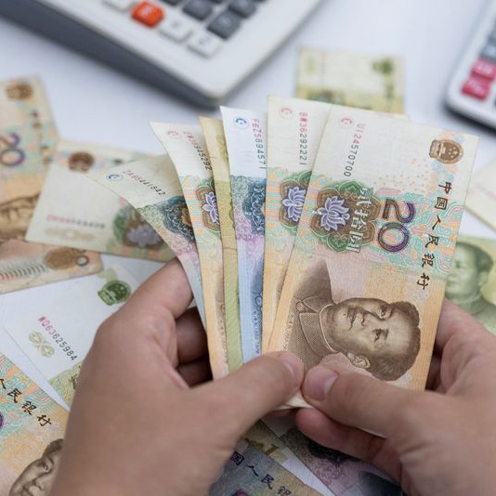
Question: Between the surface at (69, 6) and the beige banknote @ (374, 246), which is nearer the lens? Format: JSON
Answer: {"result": "beige banknote @ (374, 246)"}

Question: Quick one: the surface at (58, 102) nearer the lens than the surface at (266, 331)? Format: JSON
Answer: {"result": false}

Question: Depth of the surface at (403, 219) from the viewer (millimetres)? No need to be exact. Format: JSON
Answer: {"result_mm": 488}

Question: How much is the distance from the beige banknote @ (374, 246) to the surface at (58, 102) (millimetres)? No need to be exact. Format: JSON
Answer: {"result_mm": 214}

